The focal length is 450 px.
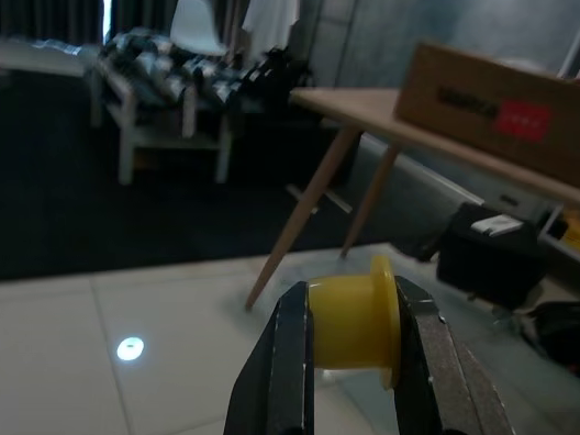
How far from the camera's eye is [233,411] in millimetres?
71

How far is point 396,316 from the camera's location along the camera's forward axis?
0.289 ft

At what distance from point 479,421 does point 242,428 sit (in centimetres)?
3.5

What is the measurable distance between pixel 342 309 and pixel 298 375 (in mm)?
23

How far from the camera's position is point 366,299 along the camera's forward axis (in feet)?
0.302

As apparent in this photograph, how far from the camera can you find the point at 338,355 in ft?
0.314

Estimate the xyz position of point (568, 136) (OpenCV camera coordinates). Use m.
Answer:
(0.564, -0.164, 0.891)

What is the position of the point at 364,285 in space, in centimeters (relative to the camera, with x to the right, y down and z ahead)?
(1.6, 1.5, 9.5)

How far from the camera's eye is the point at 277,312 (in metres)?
0.107

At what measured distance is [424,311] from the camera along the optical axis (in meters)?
0.086

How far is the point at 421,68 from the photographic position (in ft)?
3.437

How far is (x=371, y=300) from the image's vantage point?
9.2 cm

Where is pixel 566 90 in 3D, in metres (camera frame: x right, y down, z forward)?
(0.550, -0.252, 0.879)

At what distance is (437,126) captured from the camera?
41.35 inches
